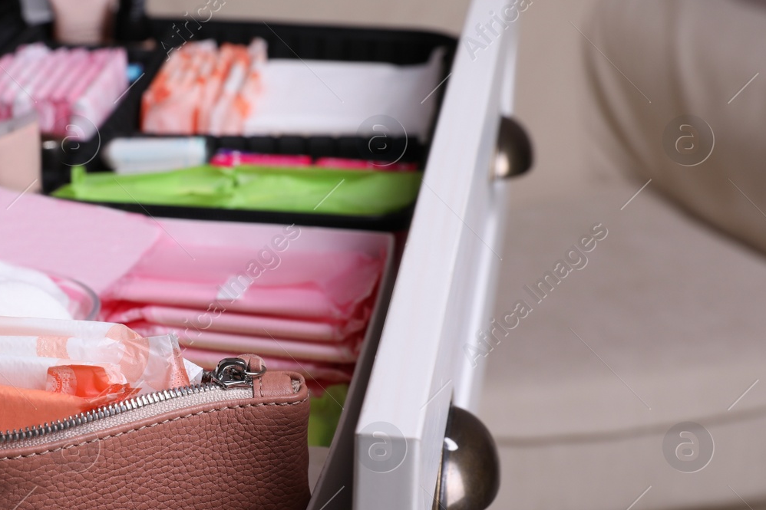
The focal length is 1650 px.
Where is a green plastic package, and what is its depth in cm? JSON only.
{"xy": [252, 188], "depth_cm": 71.3}
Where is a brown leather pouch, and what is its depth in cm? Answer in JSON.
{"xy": [2, 478], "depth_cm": 47.6}
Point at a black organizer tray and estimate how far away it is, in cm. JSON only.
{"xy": [61, 154], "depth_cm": 73.8}
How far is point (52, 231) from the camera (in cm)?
65.7
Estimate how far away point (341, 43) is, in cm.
86.4
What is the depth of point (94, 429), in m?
0.474
